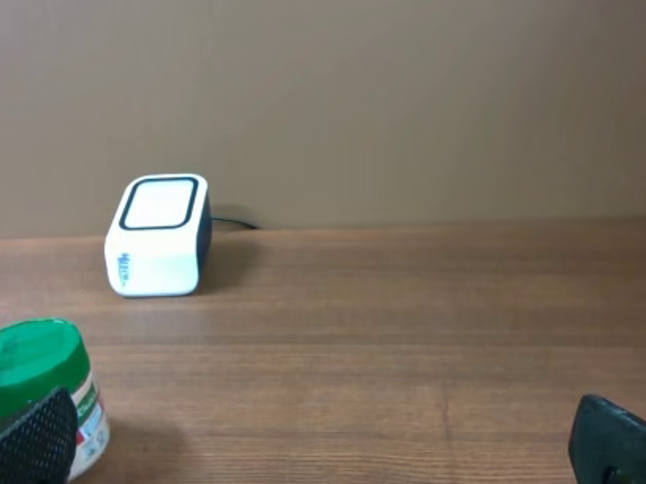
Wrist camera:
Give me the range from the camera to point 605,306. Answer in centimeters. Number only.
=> 46.1
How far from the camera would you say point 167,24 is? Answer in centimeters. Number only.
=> 54.5
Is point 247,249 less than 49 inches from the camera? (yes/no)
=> Yes.
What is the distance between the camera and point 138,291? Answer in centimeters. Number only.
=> 50.6
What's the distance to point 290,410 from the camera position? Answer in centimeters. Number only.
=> 36.2
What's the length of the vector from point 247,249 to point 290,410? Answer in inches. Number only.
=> 10.5
